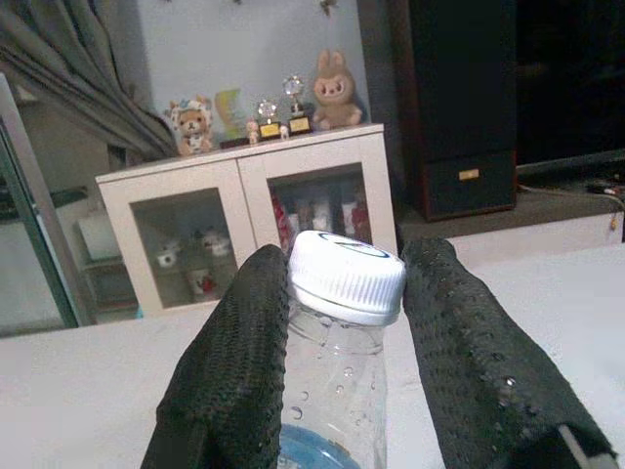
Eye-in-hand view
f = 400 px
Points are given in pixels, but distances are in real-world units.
The vector from the spot at pixel [187, 137] to the spot at pixel [260, 107] has a length of 22.7 centimeters.
Given the spot at pixel [200, 347] and the spot at pixel [282, 136], the farther one from the lens is the spot at pixel [282, 136].
Straight-line distance, the spot at pixel [114, 137] to the spot at pixel [282, 136]: 50.3 centimeters.
The camera sees the spot at pixel [72, 111] at a depth of 112.9 centimeters.
The camera sees the spot at pixel [192, 242] at a depth of 106.8 centimeters.
The photo places the spot at pixel [187, 137] at a depth of 113.7 centimeters.
The z-distance from the camera to the spot at pixel [114, 137] is 117.1 centimeters.
